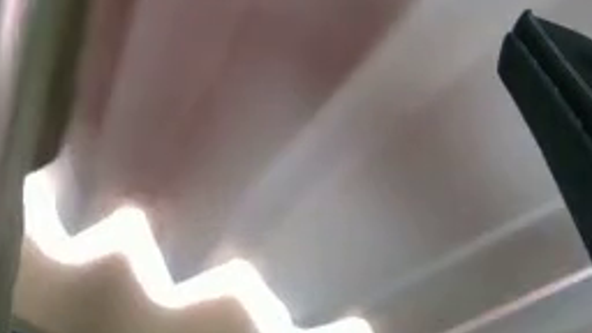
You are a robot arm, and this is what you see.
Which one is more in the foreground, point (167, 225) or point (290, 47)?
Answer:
point (290, 47)
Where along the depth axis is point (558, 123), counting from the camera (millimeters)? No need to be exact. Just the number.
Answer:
164
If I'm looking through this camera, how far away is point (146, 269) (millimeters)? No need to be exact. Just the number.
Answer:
1065
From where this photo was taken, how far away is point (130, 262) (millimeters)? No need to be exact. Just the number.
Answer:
1065
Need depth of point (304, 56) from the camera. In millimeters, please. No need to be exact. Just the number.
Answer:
565
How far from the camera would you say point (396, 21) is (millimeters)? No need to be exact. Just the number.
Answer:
513
